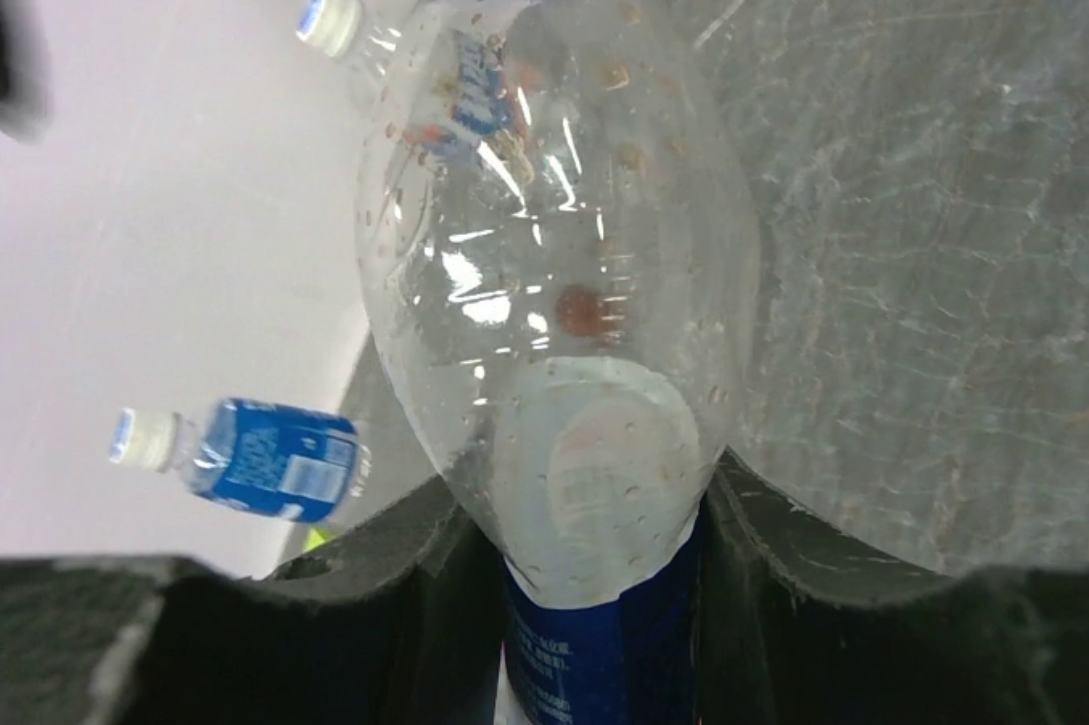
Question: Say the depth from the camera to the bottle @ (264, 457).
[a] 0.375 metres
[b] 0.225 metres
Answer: a

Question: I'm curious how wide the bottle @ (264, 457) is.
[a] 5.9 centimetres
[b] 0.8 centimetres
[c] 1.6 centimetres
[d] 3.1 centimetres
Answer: a

